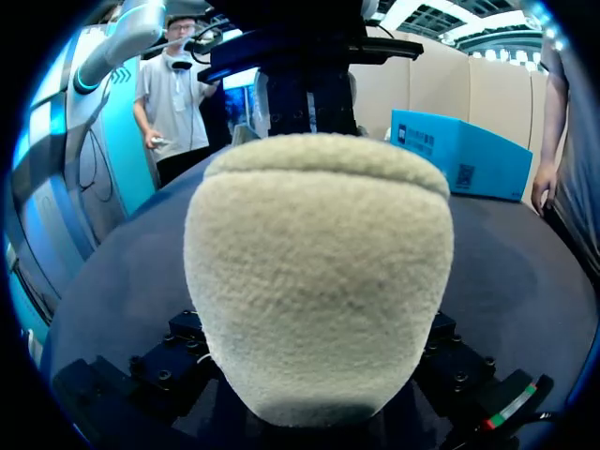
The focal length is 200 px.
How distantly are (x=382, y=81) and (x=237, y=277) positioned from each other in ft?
6.838

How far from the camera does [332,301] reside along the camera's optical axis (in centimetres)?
4.0

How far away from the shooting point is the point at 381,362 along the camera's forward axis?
0.043m

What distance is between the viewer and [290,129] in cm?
10.7

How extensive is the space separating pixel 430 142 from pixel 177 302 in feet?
1.620

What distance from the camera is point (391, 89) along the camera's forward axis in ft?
4.693

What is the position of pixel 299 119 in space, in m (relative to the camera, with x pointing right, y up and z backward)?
(-0.008, 0.065, -0.102)

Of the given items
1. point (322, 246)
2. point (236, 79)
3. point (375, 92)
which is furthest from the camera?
point (375, 92)

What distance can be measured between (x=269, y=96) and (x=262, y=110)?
0.011 m

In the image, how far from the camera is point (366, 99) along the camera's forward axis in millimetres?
1540

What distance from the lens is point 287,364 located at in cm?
4.3

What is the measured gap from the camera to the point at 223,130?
1.665 m

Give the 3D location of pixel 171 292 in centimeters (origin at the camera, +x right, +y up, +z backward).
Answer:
(-13.3, -5.8, -14.3)

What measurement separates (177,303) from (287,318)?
0.505 ft

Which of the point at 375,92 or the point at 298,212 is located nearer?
the point at 298,212

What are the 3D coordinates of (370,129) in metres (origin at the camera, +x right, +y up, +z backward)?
(0.568, 0.999, -1.718)

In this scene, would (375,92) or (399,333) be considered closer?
(399,333)

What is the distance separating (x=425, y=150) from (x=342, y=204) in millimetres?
451

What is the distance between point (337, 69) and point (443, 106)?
2212 millimetres

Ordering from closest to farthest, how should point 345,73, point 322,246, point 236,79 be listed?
1. point 322,246
2. point 345,73
3. point 236,79

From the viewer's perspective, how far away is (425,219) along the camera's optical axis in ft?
0.127

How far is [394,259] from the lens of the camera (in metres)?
0.039

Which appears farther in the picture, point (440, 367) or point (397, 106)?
point (397, 106)
